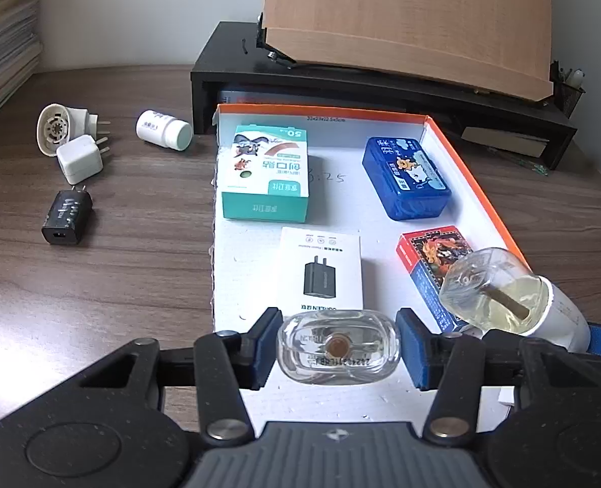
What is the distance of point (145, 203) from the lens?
0.318 metres

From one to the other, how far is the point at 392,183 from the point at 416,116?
0.368ft

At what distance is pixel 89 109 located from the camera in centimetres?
41.8

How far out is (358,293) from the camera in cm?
24.5

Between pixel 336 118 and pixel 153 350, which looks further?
pixel 336 118

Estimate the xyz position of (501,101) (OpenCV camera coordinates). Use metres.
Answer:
(0.245, -0.176, 0.391)

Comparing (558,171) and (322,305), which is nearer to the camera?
(322,305)

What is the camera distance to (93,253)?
0.276m

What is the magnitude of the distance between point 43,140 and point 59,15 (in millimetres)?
314

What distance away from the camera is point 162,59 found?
522 millimetres

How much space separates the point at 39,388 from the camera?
19.6 cm

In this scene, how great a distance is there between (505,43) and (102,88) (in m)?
0.558

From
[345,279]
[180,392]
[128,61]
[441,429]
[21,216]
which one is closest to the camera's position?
[441,429]

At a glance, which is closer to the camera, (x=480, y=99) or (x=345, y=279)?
(x=345, y=279)

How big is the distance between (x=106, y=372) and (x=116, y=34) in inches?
23.41

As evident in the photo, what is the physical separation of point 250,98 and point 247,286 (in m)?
0.212

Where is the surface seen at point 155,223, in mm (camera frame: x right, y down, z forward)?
(-124, -17, 304)

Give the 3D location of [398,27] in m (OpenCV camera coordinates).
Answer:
(0.106, -0.245, 0.366)

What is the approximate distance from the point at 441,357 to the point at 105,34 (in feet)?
2.091

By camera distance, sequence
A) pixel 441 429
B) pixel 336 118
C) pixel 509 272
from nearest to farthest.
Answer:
1. pixel 441 429
2. pixel 509 272
3. pixel 336 118

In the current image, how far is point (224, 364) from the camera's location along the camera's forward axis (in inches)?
3.49

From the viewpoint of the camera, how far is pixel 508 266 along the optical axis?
0.163 metres

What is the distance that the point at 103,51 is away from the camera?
498 millimetres
